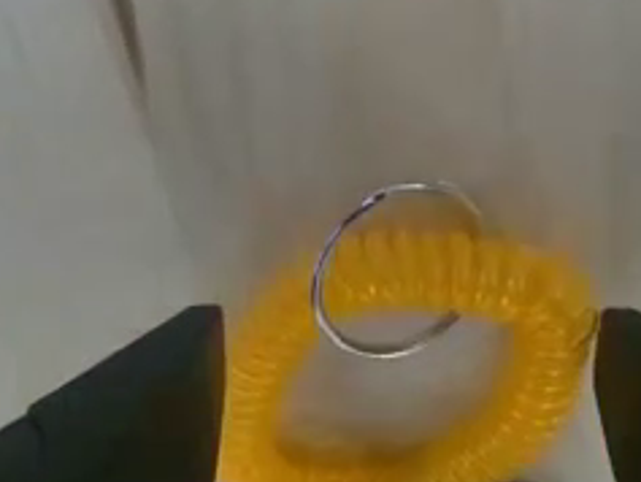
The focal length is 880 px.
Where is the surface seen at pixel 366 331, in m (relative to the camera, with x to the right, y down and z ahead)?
(0.006, 0.012, 0.122)

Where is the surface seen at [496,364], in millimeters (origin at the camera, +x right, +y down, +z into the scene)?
(24, 17, 122)

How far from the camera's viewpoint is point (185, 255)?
121 mm

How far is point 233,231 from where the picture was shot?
118 mm

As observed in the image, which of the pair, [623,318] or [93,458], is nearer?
[93,458]

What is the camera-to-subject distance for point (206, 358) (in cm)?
9.3

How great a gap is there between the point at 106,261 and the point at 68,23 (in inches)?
1.32

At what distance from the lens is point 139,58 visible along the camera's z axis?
0.108 m

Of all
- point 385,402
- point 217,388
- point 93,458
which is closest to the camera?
point 93,458

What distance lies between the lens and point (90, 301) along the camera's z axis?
126 mm

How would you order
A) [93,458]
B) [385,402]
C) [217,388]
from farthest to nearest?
[385,402], [217,388], [93,458]

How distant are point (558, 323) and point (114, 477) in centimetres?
6.5

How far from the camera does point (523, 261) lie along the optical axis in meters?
0.112

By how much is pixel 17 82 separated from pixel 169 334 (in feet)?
0.136

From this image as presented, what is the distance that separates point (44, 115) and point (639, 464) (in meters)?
0.083

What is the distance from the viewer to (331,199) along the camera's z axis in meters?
0.114

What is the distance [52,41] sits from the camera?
0.109m

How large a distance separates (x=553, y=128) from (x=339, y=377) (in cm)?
4.7

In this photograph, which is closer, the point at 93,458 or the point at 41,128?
the point at 93,458

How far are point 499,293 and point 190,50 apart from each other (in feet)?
0.163

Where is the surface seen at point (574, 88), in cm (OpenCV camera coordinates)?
(3.0, -1.8, 10.3)

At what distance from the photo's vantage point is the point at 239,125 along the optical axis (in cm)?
11.1
